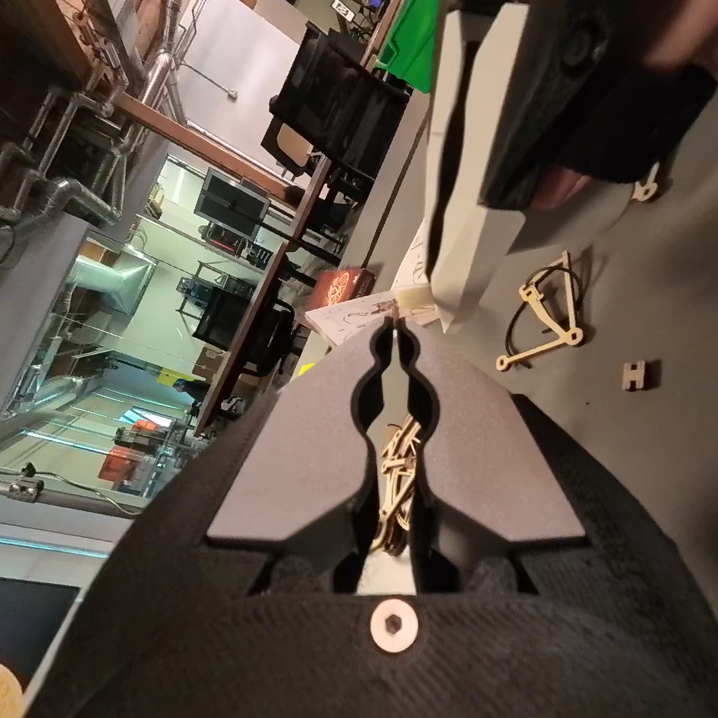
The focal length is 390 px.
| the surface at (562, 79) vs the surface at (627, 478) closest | The surface at (562, 79). |
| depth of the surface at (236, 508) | 71 mm. |
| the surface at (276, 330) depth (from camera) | 2974 mm. |
